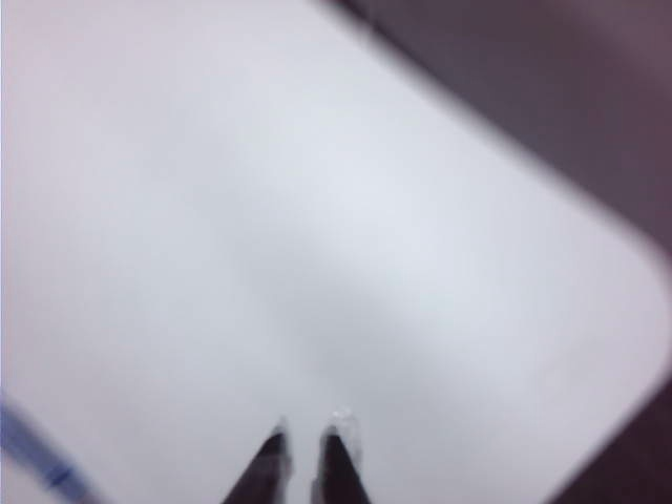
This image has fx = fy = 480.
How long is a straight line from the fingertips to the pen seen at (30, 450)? approximately 20.7 centimetres
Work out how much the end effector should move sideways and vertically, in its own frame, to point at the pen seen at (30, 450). left by 14.4 centimetres; down by 12.3 centimetres
